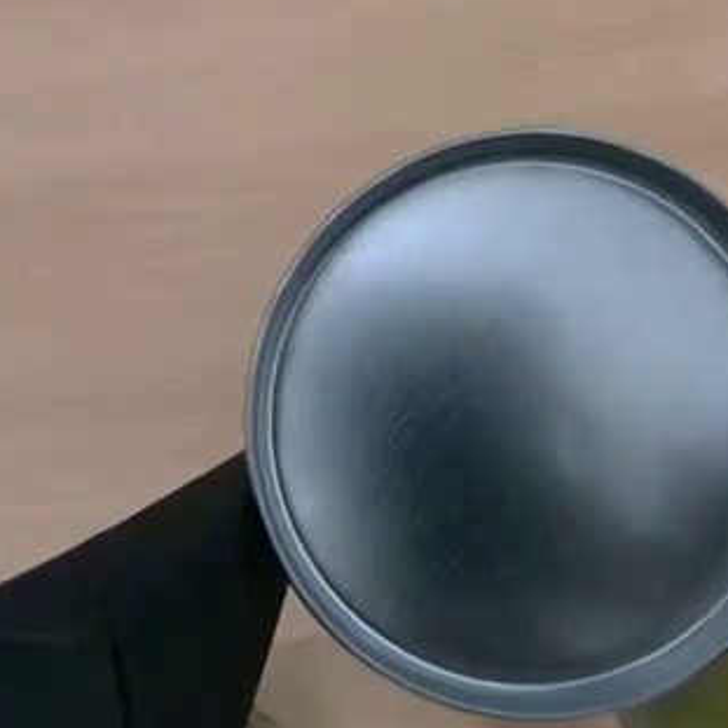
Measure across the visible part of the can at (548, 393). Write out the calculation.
Physical size ≈ 7.1 cm
Opposite edges: (434, 697), (637, 156)
Apparent size = √((637 − 434)² + (697 − 156)²) = 578 px
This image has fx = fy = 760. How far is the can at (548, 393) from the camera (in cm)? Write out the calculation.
Depth = focal length × physical size / apparent size = 760 × 7.1 / 578 = 9.3 cm
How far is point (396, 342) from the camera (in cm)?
9.5
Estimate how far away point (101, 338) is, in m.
0.190
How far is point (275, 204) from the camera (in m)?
0.197
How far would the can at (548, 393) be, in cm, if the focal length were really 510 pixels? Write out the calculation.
Depth = focal length × physical size / apparent size = 510 × 7.1 / 578 = 6.3 cm
